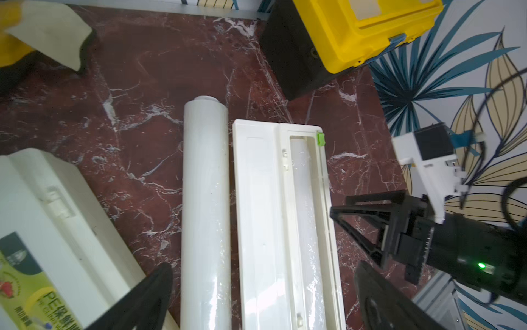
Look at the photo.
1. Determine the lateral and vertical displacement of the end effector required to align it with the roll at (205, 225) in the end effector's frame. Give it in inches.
3.0 left; 3.5 down
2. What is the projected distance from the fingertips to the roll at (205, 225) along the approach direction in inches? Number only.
4.8
